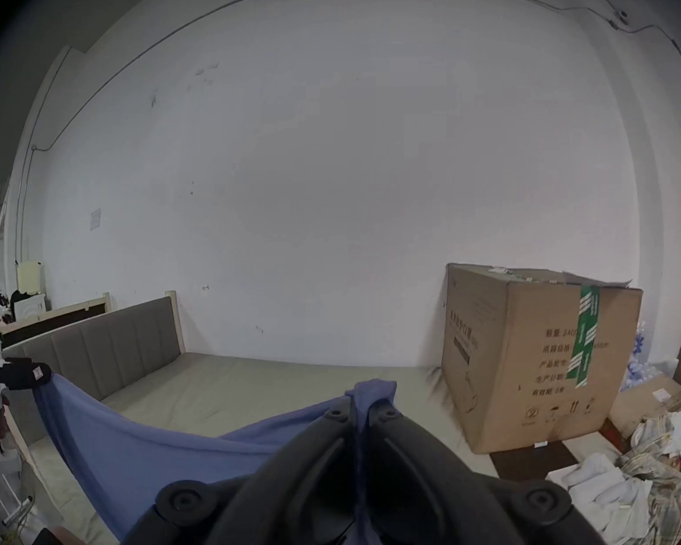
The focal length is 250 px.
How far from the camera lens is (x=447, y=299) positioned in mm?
1047

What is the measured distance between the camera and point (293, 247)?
1182 millimetres

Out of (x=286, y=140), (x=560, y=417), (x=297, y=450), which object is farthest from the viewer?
(x=286, y=140)

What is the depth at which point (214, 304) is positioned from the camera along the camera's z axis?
129.0cm

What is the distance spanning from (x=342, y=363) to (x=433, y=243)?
2.379 feet

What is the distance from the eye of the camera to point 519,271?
36.05 inches

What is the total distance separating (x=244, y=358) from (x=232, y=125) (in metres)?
1.307

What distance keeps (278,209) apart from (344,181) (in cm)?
34.2

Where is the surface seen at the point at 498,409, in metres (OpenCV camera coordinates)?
(0.405, 0.348, 0.488)

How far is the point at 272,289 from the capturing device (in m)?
1.220

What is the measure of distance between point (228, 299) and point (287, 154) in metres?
0.812

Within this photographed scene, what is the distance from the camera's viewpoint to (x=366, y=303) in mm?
1144

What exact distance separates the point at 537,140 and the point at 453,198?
61.7cm

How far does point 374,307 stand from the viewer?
3.733 ft

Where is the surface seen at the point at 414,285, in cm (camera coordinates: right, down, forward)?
(33.6, 5.4, 109.9)

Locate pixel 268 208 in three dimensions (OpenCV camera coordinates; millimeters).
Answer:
(-359, -321, 1188)

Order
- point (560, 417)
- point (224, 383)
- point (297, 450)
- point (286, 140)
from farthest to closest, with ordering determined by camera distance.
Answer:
point (286, 140)
point (224, 383)
point (560, 417)
point (297, 450)

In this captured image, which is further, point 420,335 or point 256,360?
point 256,360

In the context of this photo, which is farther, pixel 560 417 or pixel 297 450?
pixel 560 417

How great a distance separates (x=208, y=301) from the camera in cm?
129.6

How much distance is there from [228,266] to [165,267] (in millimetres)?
508

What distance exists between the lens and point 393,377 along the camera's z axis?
1.025 m

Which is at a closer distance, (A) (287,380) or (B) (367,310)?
(A) (287,380)
